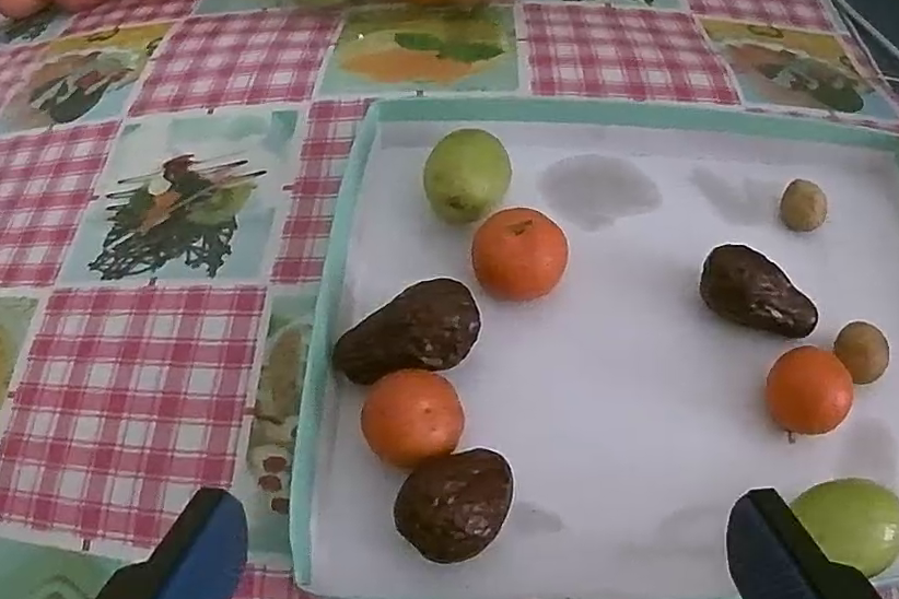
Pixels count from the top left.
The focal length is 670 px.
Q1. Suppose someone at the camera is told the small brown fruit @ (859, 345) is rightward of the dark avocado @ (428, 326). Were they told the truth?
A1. yes

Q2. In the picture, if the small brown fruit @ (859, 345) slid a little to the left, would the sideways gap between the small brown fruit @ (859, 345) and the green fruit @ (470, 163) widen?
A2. no

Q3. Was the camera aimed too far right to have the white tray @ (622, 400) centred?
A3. no

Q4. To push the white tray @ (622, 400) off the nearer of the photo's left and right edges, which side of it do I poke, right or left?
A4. left

